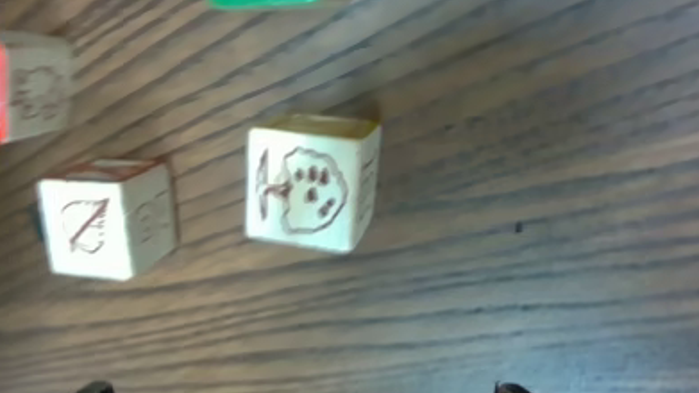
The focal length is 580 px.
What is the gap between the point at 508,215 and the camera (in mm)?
169

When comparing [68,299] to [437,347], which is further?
[68,299]

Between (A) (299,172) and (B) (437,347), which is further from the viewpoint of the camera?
(B) (437,347)

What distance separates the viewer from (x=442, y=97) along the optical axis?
164mm

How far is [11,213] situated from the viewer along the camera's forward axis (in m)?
0.21

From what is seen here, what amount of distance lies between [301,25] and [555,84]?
0.07 meters

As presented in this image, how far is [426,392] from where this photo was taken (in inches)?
7.52

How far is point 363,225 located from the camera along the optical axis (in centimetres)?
16.4

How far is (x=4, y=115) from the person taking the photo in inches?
6.43

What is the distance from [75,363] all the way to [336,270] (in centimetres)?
12.1

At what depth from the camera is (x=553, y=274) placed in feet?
0.56

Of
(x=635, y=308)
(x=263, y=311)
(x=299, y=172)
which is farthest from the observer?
(x=263, y=311)

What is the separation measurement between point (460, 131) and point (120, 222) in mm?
101

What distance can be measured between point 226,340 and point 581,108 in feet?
0.45

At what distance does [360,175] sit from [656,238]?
0.08 metres

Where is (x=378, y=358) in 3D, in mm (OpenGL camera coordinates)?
(9, -53, -192)

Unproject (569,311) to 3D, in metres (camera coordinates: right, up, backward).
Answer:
(0.063, -0.033, -0.172)

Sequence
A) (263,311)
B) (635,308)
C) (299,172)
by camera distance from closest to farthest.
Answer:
(299,172) < (635,308) < (263,311)

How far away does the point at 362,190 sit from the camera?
151 millimetres

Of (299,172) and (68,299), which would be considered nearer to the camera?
(299,172)

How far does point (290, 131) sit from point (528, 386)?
10.8 cm

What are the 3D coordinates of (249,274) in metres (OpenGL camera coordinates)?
(-0.034, -0.026, -0.194)

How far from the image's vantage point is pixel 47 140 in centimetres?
19.8
